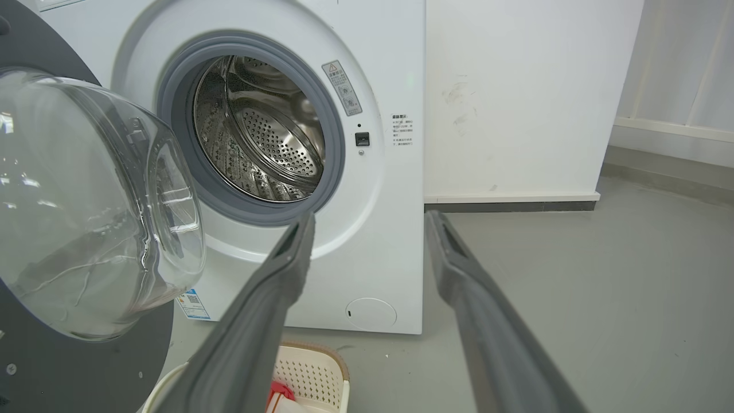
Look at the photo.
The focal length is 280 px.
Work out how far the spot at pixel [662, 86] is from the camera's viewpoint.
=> Around 120.5 centimeters.
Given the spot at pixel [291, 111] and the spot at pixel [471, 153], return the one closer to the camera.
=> The spot at pixel [291, 111].
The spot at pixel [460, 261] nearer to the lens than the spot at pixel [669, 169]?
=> Yes.
